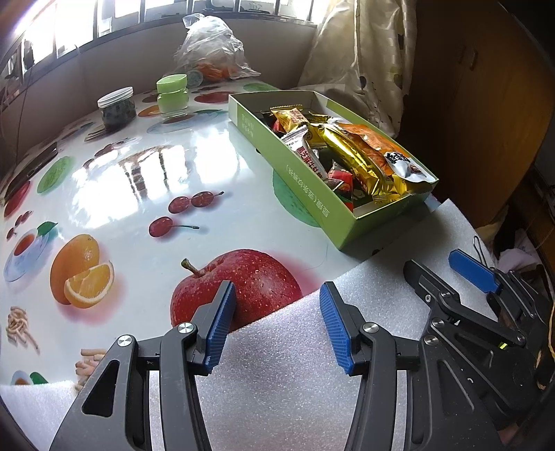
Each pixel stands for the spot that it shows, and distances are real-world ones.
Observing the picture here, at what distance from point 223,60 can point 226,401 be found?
55.4cm

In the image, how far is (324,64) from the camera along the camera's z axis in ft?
1.806

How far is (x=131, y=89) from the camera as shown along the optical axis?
0.790ft

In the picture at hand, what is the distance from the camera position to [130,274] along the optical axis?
12.2 centimetres

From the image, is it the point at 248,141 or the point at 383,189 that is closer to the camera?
the point at 383,189

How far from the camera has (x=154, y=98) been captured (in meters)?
0.352

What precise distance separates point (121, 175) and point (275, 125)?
0.182 meters

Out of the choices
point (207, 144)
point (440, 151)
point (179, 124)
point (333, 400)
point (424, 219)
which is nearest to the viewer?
point (333, 400)

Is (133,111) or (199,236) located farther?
(133,111)

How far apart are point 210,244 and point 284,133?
144mm

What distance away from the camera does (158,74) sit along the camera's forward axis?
1.301ft

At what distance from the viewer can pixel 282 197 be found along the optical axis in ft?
0.591

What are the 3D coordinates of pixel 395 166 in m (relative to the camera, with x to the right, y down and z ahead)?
(0.108, -0.060, 0.165)

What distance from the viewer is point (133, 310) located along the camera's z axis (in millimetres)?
108

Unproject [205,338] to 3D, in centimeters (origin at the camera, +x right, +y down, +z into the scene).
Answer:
(-2.6, 3.9, 6.9)

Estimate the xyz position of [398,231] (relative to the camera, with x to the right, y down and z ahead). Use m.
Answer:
(0.111, -0.001, 0.171)

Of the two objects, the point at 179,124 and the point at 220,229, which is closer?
the point at 220,229

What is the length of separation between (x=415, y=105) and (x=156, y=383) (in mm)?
973

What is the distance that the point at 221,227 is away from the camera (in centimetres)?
15.5

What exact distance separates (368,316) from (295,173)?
12.0 cm

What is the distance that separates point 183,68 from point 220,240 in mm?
482

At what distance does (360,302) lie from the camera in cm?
12.4

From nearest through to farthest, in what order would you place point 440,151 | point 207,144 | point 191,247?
point 191,247
point 207,144
point 440,151
